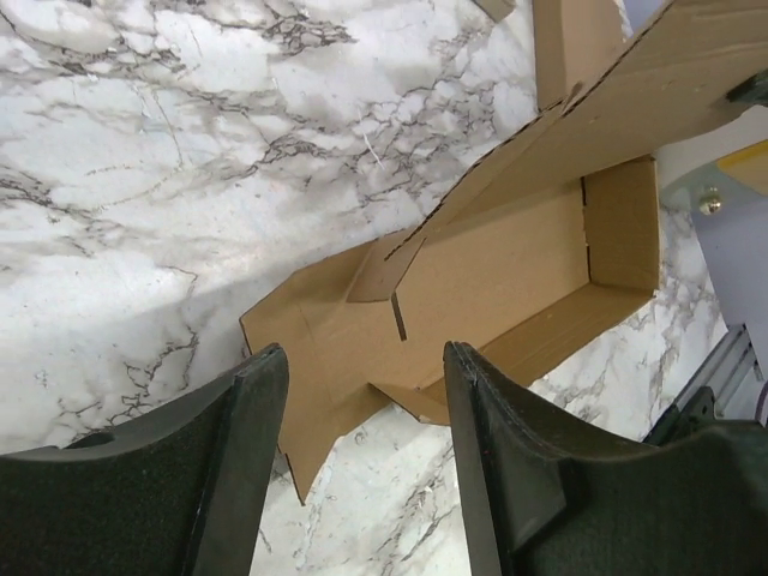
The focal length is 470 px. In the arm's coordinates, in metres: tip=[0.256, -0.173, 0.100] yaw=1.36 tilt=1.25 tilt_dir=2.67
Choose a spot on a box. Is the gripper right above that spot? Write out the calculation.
Box: pixel (534, 257)
Going straight down, the gripper lands at: (251, 378)
Gap right in the image ≈ 0.187 m
Gap up in the image ≈ 0.094 m
Image right, in the arm's axes = (cos(yaw), sin(yaw)) = (cos(1.36), sin(1.36)) = (0.209, 0.978)
Image up, in the arm's axes = (-sin(yaw), cos(yaw)) = (-0.978, 0.209)
Move = gap right × image right + gap up × image up = 0.187 × (0.209, 0.978) + 0.094 × (-0.978, 0.209) = (-0.053, 0.203) m
New position = tip + move = (0.256, -0.173) + (-0.053, 0.203) = (0.203, 0.030) m
Length of the move = √((-0.053)² + 0.203²) = 0.210 m
Lined up (within 0.02 m)? 0.210 ≥ 0.02, so no
